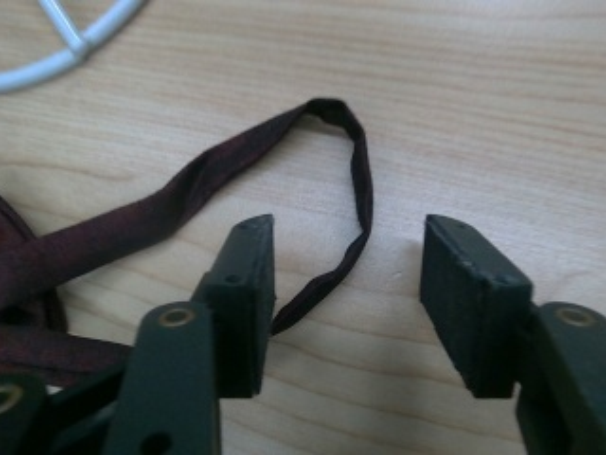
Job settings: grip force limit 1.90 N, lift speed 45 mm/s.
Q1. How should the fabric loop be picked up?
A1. Pinch one side of it gently

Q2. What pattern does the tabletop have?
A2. Light wood grain

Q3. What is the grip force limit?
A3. 1.90 N

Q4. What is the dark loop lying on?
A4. The table surface

Q5. What is the distance between the strap @ (201,184) and the surface at (57,347), measured point to point (inches)? Just the number.
A5. 2

Q6. Can you estimate how far the surface at (36,298) is from the surface at (411,281) (inches)? Just the number.
A6. 4

